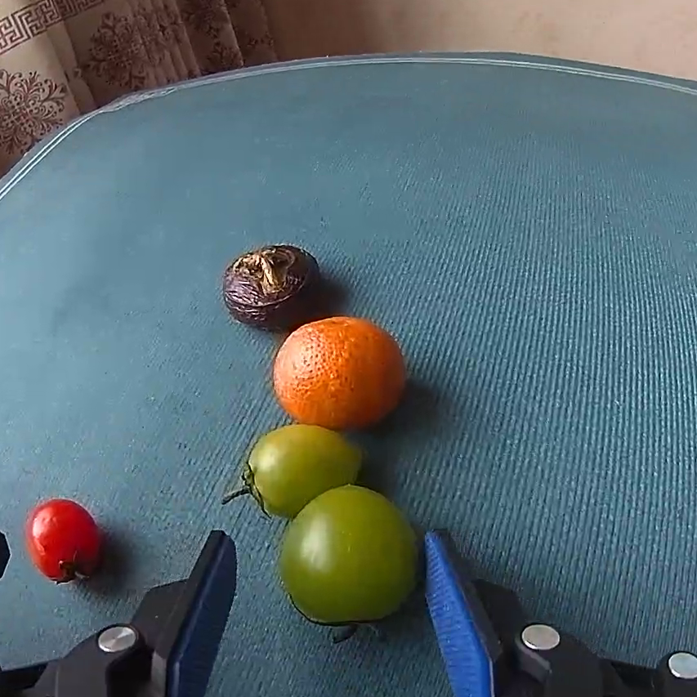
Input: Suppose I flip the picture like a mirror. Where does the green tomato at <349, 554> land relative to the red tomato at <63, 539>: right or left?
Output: Left
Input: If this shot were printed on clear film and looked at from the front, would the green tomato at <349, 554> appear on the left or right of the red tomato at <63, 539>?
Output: Right
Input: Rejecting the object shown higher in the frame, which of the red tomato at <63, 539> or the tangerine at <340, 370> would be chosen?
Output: The red tomato
